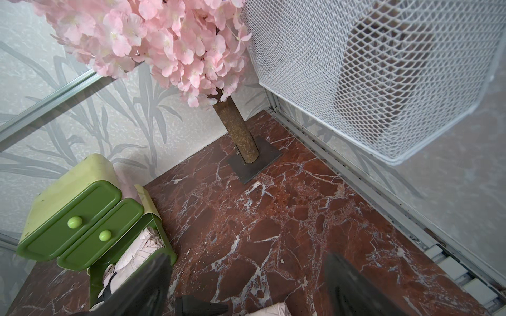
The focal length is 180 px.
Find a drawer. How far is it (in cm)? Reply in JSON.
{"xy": [95, 241], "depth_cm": 44.4}
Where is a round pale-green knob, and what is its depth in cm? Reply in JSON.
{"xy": [74, 222], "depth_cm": 39.0}
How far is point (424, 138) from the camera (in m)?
0.160
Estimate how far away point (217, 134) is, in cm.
79.0
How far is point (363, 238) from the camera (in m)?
0.314
